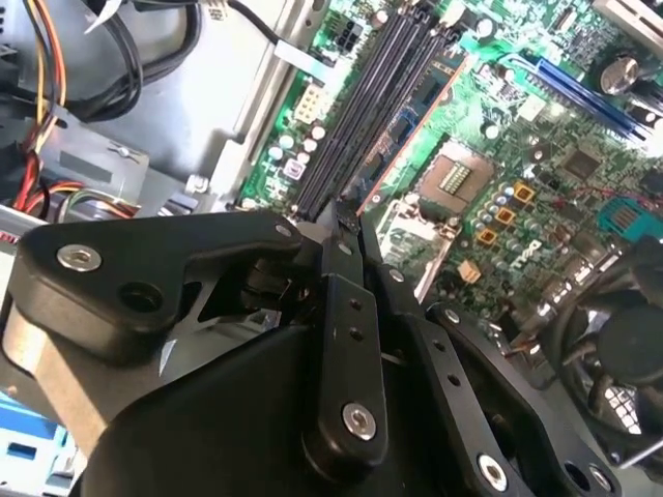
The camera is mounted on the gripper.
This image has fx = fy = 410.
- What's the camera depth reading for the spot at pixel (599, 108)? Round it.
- Roughly 24 centimeters
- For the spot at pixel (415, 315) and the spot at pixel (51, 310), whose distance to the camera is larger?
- The spot at pixel (415, 315)
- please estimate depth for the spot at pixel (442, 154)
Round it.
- Roughly 26 centimeters
